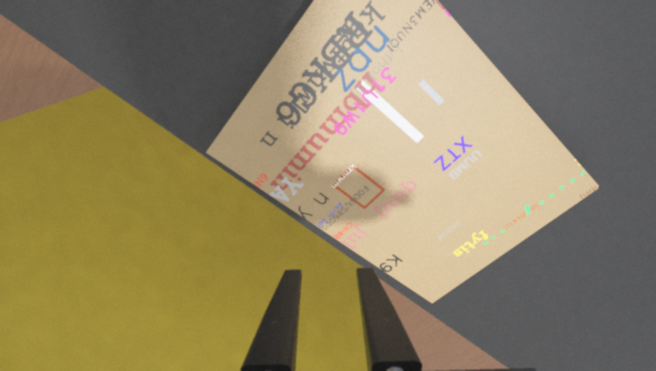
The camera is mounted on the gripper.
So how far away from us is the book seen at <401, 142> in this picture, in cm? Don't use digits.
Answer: sixteen centimetres
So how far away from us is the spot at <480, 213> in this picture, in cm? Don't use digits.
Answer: eighteen centimetres
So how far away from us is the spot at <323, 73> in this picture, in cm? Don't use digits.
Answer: fourteen centimetres
